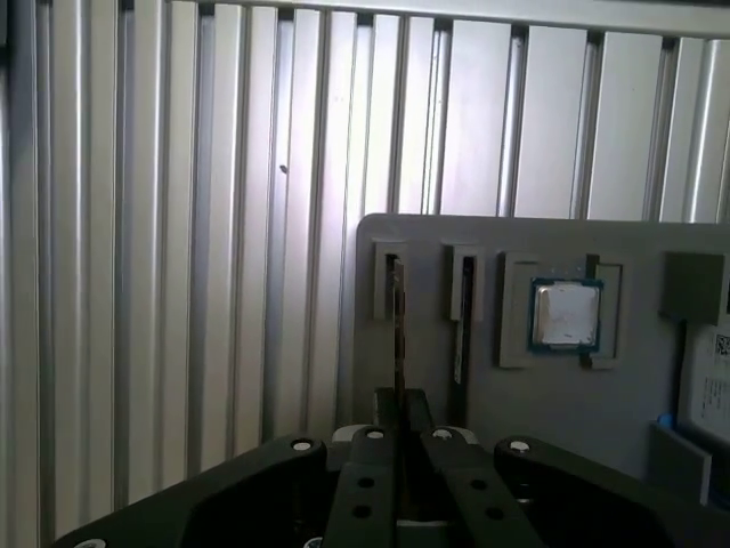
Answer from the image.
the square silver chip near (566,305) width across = 33 mm
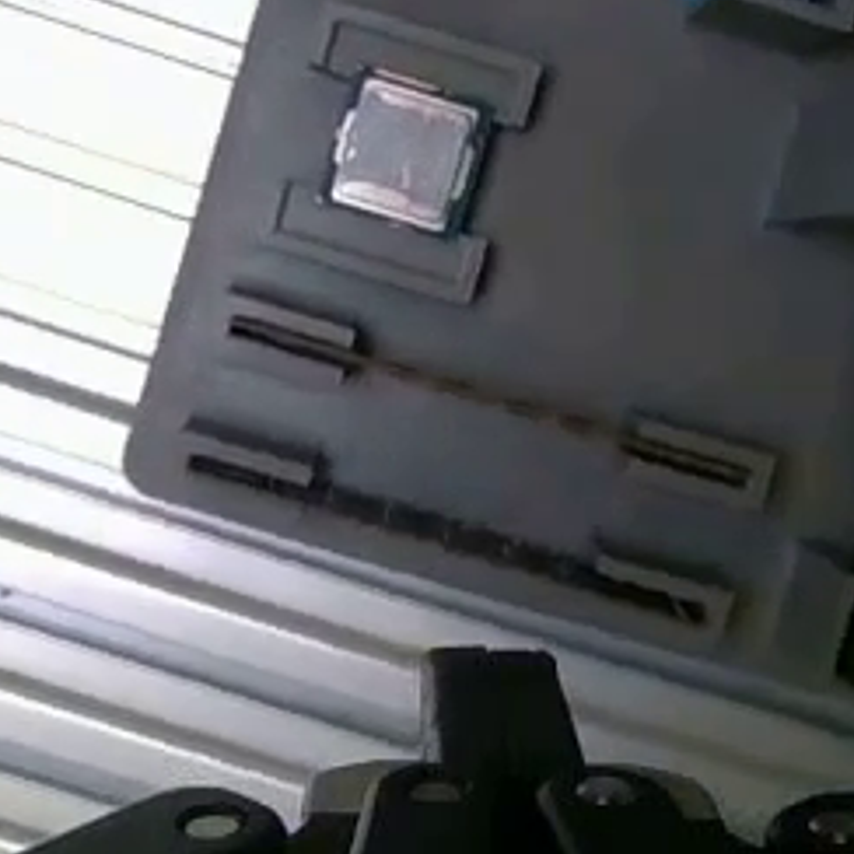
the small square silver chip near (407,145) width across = 36 mm
